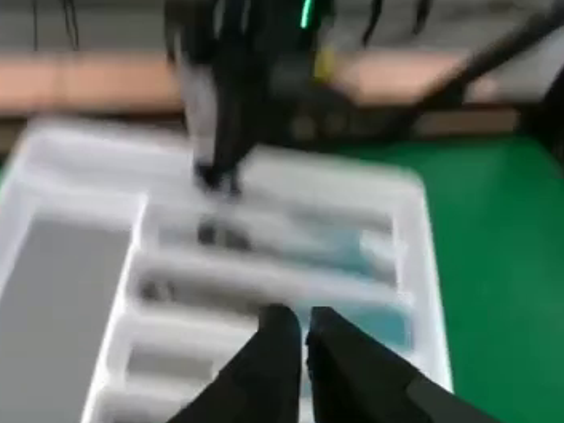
| lens-to-spot at (270, 114) distance | 389mm |
| range to the spot at (211, 355) | 414mm |
| depth of the spot at (37, 102) | 543mm |
| depth reading for the spot at (349, 328) | 91mm |
| direct distance the spot at (270, 114)–the spot at (349, 328) | 312mm |
| the spot at (387, 308) distance to camera | 461mm |
| the spot at (379, 251) range from camera | 506mm |
